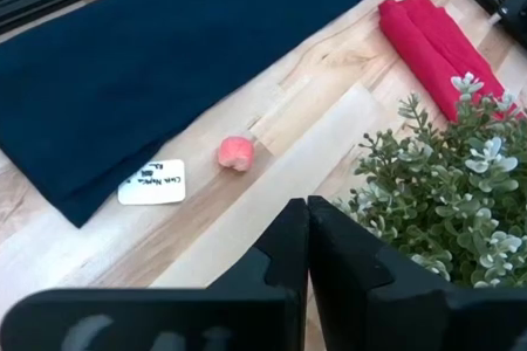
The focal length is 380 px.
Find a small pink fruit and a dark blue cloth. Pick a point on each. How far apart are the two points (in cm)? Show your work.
Small pink fruit: at (235, 153), depth ≈ 31.1 cm
Dark blue cloth: at (149, 63), depth ≈ 33.2 cm
Offset across the image ≈ 11.1 cm
Depth offset = 33.2 - 31.1 = 2.1 cm
Total distance = √(offset across the image² + depth offset²) = √(11.1² + 2.1²) = 11.3 cm
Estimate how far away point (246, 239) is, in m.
0.304
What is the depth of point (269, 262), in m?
0.067
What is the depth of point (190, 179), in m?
0.307
